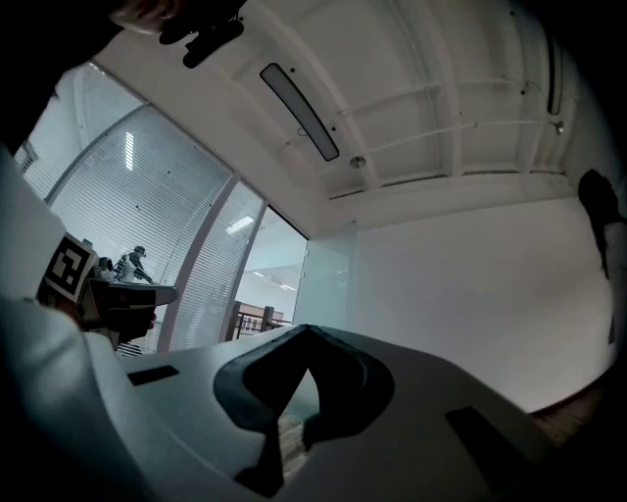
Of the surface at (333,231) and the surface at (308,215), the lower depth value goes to the surface at (333,231).
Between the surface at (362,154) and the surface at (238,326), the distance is 15 ft.
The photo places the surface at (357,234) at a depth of 5 ft.
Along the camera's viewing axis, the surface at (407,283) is 5 ft out.
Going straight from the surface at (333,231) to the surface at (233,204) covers 4 ft.
